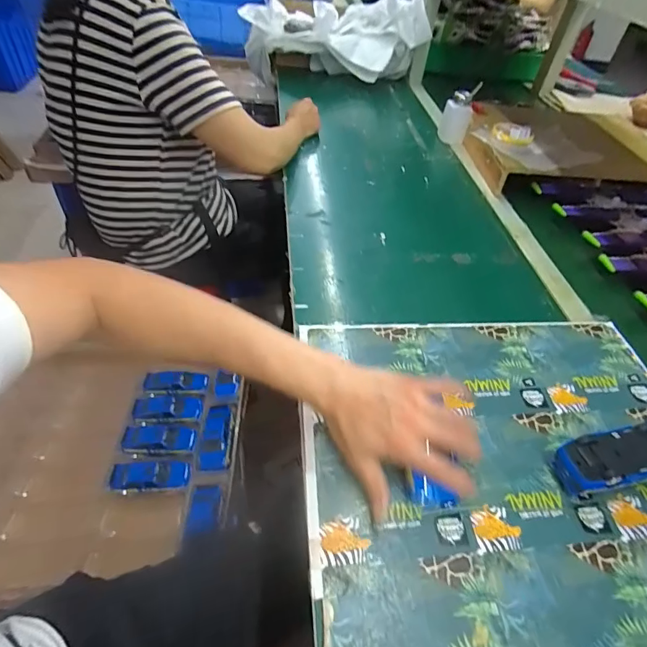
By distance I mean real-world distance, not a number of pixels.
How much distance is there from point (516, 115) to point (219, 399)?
934 mm

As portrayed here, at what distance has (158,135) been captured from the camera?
76.2 cm

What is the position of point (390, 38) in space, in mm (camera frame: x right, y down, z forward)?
(196, -819, 1208)

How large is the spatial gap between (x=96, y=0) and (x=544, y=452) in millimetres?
876

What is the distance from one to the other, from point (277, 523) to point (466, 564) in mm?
534

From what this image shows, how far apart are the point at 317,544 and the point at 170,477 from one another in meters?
0.448

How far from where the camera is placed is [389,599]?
334 millimetres

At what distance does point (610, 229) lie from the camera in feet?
2.393

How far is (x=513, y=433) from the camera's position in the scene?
452mm

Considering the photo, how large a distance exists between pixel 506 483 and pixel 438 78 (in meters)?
1.503

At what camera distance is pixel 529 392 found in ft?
1.616

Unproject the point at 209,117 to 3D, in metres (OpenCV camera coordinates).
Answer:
(-0.185, -0.339, 0.701)

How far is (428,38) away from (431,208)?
0.737 meters

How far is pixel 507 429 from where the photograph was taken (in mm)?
456

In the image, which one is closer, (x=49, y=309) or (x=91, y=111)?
(x=49, y=309)

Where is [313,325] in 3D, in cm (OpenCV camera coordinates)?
(-1.2, 0.4, 55.1)

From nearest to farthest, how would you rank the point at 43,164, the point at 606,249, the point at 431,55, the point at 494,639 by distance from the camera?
the point at 494,639 → the point at 606,249 → the point at 43,164 → the point at 431,55

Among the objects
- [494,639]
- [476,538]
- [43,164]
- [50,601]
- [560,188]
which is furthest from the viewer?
[43,164]

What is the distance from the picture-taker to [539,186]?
32.80 inches

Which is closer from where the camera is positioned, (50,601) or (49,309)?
(49,309)

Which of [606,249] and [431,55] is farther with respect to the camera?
[431,55]

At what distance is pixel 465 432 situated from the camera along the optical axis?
0.379 meters

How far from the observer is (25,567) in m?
0.624
